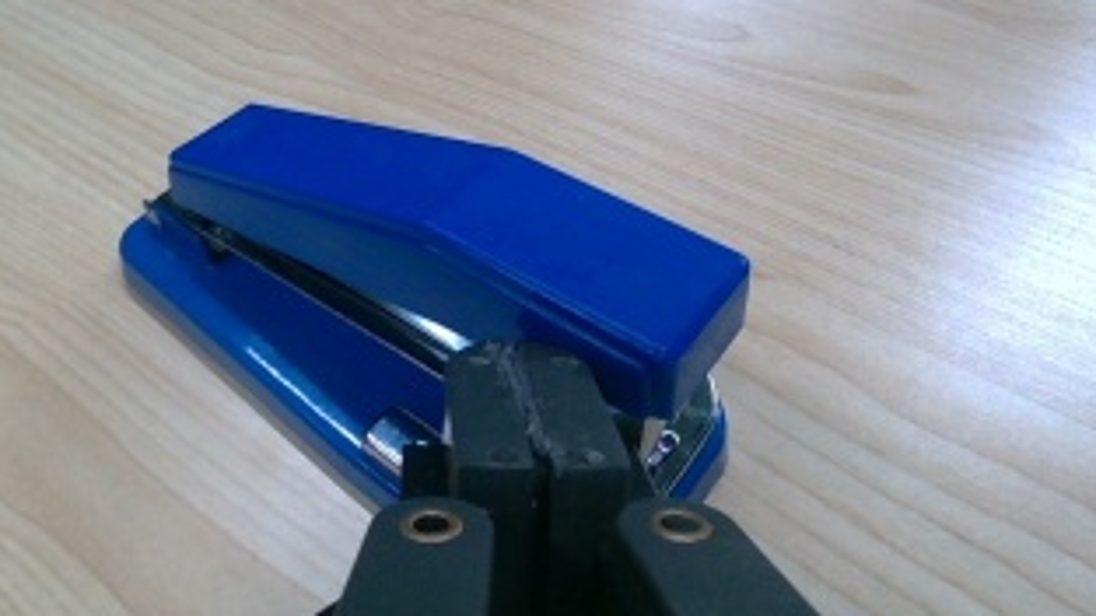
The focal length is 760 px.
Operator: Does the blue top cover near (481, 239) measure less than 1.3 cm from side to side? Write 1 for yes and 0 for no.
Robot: 0
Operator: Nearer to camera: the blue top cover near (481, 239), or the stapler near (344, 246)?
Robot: The blue top cover
